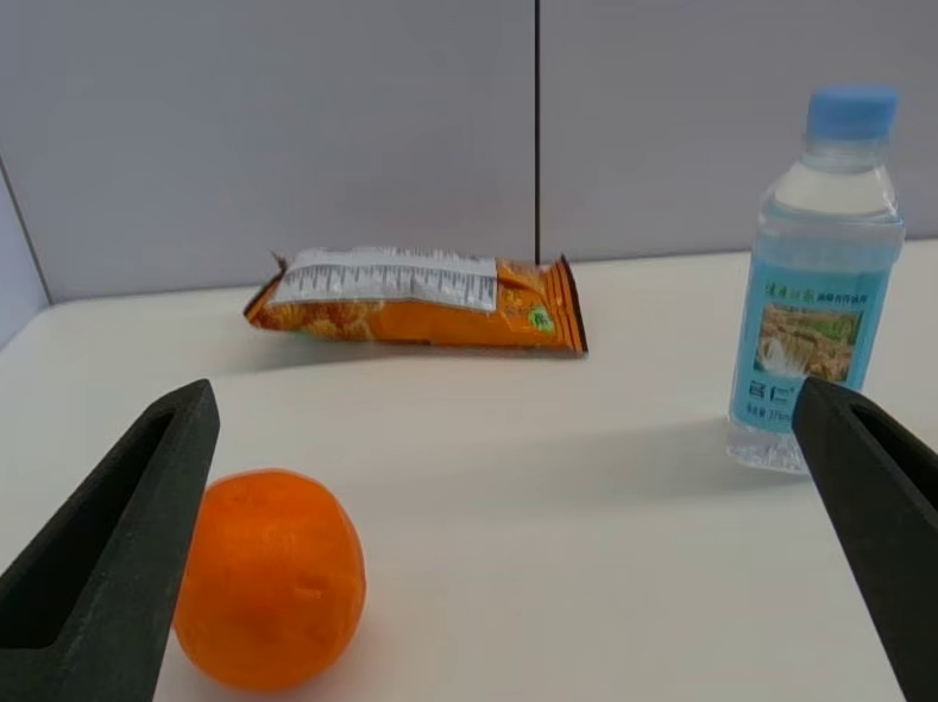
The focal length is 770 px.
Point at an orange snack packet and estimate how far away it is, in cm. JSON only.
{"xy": [365, 295], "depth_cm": 48.8}
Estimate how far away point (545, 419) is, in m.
0.436
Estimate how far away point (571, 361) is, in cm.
49.2
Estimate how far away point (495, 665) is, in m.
0.292
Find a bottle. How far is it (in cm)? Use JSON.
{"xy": [830, 235], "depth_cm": 31.4}
